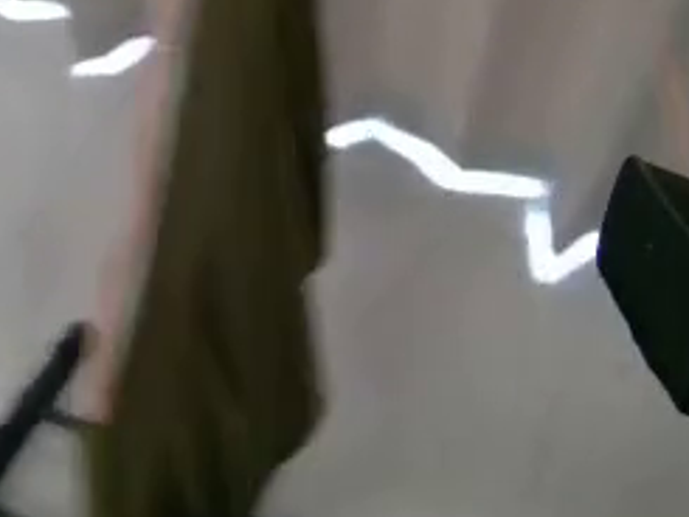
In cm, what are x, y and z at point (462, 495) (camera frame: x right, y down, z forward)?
(13.8, 28.8, 115.5)

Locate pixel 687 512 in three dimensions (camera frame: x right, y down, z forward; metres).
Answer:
(0.399, 0.300, 1.163)

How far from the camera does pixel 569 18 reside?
1.097 metres

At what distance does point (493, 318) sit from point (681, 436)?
0.266 m

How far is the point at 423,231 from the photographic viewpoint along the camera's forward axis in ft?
4.416

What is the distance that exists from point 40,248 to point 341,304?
450 mm

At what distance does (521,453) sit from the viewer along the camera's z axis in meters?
1.188

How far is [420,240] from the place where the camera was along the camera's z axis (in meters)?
1.338

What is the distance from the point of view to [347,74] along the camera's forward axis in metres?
1.297

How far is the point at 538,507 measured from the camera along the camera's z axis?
115.4 centimetres

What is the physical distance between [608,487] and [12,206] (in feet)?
2.977

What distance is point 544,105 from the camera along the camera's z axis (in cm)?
122.2

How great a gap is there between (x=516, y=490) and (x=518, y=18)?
57.1 cm

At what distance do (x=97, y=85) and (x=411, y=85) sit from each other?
0.529 m

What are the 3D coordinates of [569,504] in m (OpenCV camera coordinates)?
(0.264, 0.294, 1.159)

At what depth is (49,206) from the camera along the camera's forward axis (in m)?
1.333

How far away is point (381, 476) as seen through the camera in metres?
1.160
